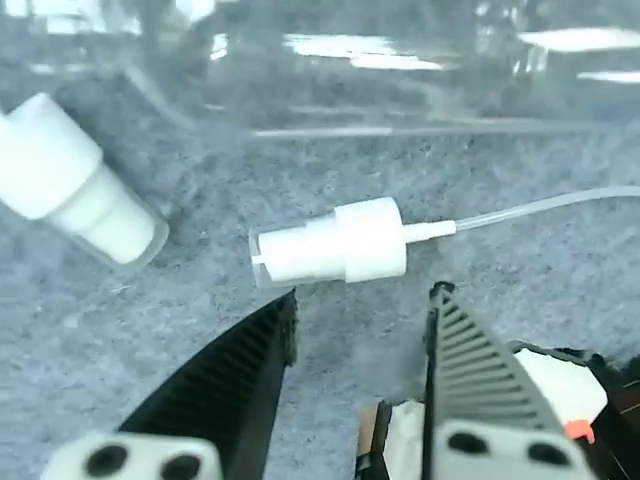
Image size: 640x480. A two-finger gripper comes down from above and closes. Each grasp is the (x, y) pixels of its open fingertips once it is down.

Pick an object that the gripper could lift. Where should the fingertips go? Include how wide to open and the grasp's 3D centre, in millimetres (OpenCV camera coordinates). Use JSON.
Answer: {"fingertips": [[288, 158], [346, 284]], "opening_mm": 48, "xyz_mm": [0, -3, 125]}

